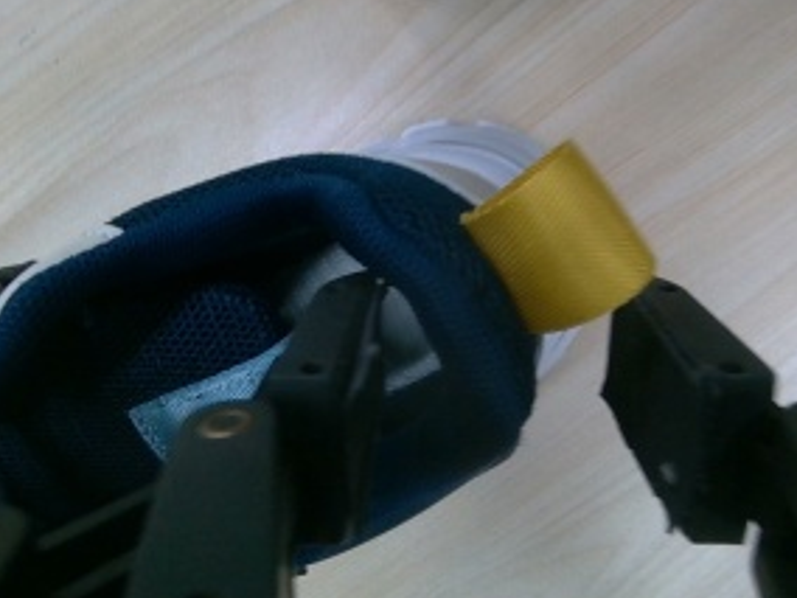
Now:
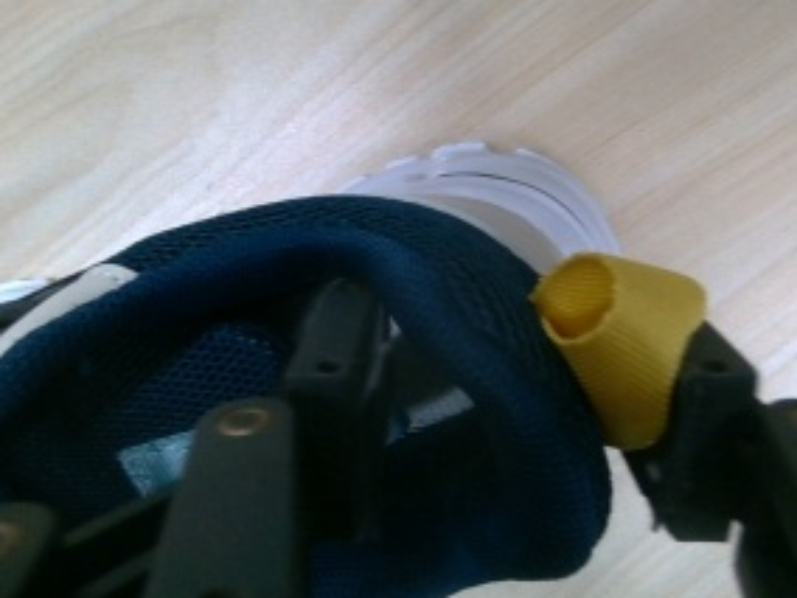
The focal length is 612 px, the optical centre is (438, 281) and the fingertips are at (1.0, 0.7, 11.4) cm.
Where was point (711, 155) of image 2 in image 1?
[710, 179]
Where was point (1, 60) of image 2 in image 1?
[65, 119]
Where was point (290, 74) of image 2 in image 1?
[318, 120]
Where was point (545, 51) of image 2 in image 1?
[550, 90]
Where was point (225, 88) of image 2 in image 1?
[260, 135]
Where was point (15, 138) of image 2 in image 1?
[76, 186]
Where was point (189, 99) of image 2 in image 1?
[228, 147]
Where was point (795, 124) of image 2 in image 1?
[789, 148]
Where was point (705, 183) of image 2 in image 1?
[706, 206]
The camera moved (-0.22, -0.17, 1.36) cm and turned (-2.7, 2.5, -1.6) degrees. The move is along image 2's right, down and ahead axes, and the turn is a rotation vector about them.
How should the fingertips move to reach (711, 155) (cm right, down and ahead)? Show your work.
In image 1: (710, 179)
Lens distortion: small
Without the rotation = (710, 179) rotated by (2.7, -2.5, 1.6) degrees = (684, 158)
Parallax in x = 684 − 711 = -27 px
Pixels from centre = 684 − 438 = 246 px
Depth = (focal length × move right − pixels from centre × move ahead) / parallax = (612 × (-0.22) − 246 × 1.36) / (-27) = (-134.64 − 334.56) / (-27) = -469.2 / (-27) = 17.4 cm
Right of the camera = (x − centre x) × depth / focal length = (711 − 438) × 17.4 / 612 = 7.8 cm
Down from the camera = (y − centre y) × depth / focal length = (155 − 281) × 17.4 / 612 = -3.6 cm
From the fingertips = (right, down, depth) − fingertips = (7.8, -3.6, 17.4) − (1.0, 0.7, 11.4) = (6.8, -4.3, 6.0) cm
Between the fingers? no
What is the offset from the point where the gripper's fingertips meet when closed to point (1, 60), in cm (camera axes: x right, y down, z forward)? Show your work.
In image 1: (65, 119)
Lens distortion: small
Without the rotation = (65, 119) rotated by (2.7, -2.5, 1.6) degrees = (27, 71)
Parallax in x = 27 − 1 = 26 px
Pixels from centre = 27 − 438 = -411 px
Depth = (focal length × move right − pixels from centre × move ahead) / parallax = (612 × (-0.22) − (-411) × 1.36) / 26 = (-134.64 − (-558.96)) / 26 = 424.32 / 26 = 16.3 cm
Right of the camera ≈ -11.8 cm
Down from the camera ≈ -6.0 cm
From the fingertips = (right, down, depth) − fingertips = (-11.8, -6.0, 16.3) − (1.0, 0.7, 11.4) = (-12.8, -6.7, 4.9) cm
Between the fingers? no
